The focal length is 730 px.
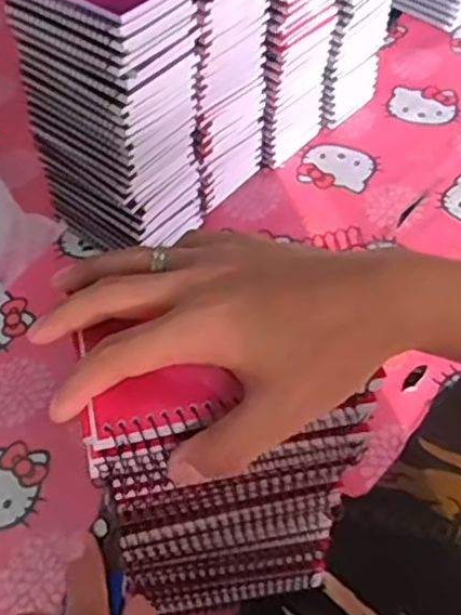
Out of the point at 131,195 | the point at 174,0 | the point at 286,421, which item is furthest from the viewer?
the point at 131,195

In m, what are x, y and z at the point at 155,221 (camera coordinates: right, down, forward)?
(-0.074, -0.084, 0.709)

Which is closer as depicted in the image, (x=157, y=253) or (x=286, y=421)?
(x=286, y=421)

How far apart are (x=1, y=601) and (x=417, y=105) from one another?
70.8 centimetres

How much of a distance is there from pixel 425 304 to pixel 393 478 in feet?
1.107

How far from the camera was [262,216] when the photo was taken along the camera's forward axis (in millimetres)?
792

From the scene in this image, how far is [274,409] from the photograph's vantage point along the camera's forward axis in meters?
0.307

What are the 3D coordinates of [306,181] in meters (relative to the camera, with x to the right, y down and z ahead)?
(0.086, -0.143, 0.824)

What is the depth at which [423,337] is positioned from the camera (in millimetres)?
315

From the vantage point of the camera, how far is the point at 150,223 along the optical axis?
2.301ft

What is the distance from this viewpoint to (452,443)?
2.090ft

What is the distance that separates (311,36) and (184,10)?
0.671 ft

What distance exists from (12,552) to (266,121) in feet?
1.576

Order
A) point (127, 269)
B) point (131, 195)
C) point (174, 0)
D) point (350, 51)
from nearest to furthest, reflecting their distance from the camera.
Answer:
point (127, 269), point (174, 0), point (131, 195), point (350, 51)

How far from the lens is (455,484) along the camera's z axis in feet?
2.028

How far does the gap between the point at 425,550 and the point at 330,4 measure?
0.509m

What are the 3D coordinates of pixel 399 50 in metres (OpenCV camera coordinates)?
(0.227, -0.344, 0.966)

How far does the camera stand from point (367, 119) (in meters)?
0.885

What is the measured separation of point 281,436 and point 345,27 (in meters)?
0.594

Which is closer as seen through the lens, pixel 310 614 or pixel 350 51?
pixel 310 614

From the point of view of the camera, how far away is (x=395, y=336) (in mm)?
311

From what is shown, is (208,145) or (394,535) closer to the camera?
(394,535)

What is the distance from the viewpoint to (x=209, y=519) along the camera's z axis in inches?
16.64
